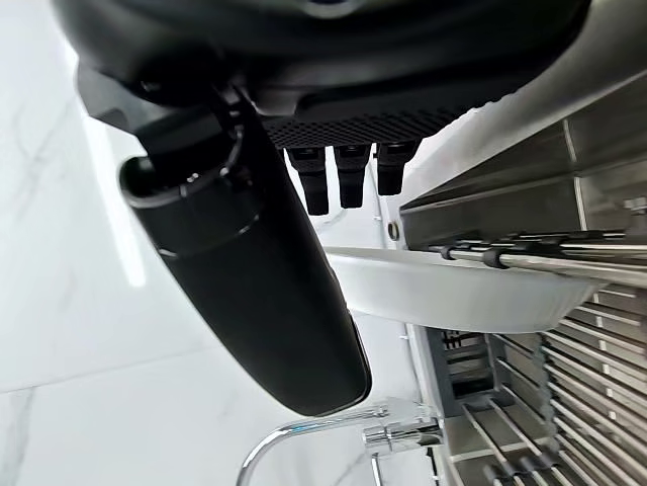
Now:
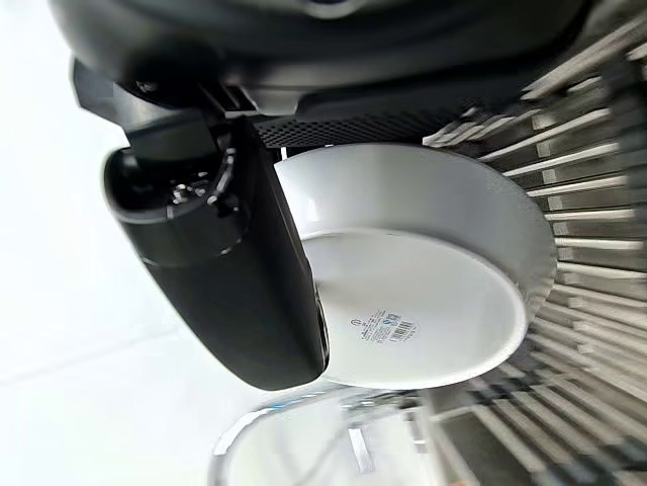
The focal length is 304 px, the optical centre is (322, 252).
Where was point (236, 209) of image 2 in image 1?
on the gripper
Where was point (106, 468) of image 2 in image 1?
[143, 469]
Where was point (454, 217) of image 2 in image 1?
[470, 321]
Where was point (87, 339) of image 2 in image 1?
[137, 350]
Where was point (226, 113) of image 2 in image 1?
on the gripper
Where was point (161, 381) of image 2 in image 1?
[197, 393]
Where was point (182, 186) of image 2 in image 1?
on the gripper
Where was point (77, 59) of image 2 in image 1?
on the gripper
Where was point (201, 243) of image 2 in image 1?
on the gripper
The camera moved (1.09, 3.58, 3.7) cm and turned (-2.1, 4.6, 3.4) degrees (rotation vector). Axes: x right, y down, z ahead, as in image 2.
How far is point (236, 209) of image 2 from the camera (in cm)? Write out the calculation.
Same point in image 1: it moves with the camera, so can't triangulate
Depth ≈ 5.3 cm
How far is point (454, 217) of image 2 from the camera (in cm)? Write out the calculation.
Same point in image 1: (470, 321)
Lens distortion: small
Without the rotation = (470, 321) rotated by (2.1, -4.6, -3.4) degrees = (443, 299)
Shift in y = 299 - 217 = 82 px
Pixels from centre = 299 - 252 = 47 px
Depth = (focal length · move down - pixels from centre · move ahead) / shift = (304 · 3.58 - 47 · 3.7) / 82 = (1088.32 - 173.9) / 82 = 914.42 / 82 = 11.2 cm
